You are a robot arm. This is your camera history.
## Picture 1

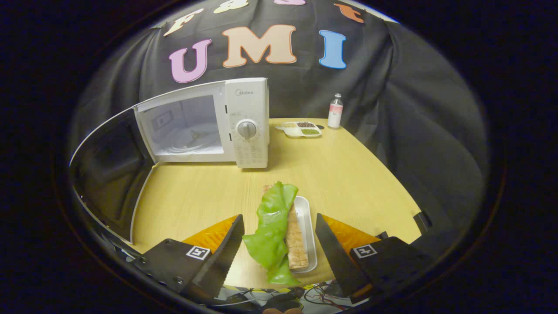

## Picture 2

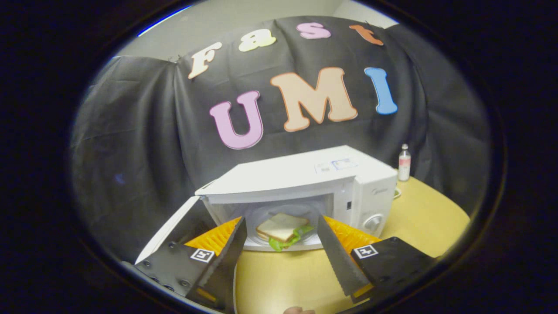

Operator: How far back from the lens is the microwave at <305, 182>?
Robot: I'd estimate 9.9 inches.
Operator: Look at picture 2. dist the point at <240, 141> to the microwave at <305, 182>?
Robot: Approximately 19.5 inches.
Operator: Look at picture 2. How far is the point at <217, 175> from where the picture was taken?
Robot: That's 28.2 inches.
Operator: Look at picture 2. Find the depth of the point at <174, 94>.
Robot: 24.1 inches from the camera.
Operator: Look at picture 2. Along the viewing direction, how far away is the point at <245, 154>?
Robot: About 27.1 inches from the camera.
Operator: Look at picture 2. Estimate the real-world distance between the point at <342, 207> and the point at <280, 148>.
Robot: I get 18.2 inches.
